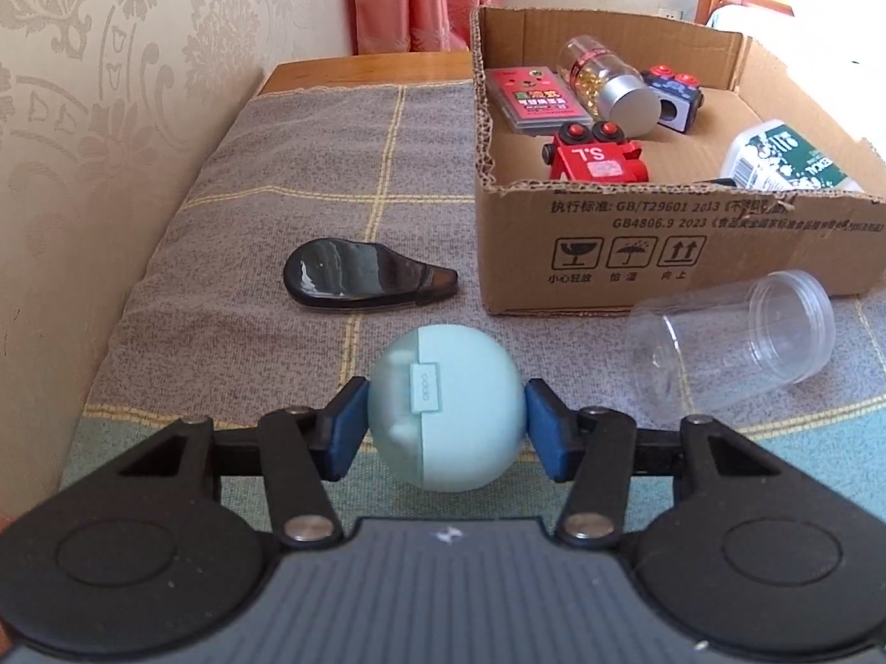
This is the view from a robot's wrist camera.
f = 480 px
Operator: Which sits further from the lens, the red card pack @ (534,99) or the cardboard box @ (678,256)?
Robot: The red card pack sits farther back.
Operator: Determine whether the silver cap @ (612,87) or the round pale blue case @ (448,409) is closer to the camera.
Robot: The closer one is the round pale blue case.
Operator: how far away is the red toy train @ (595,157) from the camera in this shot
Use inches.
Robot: Approximately 9.3 in.
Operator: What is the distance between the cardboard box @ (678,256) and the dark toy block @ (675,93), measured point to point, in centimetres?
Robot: That's roughly 17.2 cm.
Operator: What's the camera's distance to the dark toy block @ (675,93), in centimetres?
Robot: The camera is 29.7 cm from the dark toy block @ (675,93).
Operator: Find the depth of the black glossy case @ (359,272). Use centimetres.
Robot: Maybe 23.5 cm.
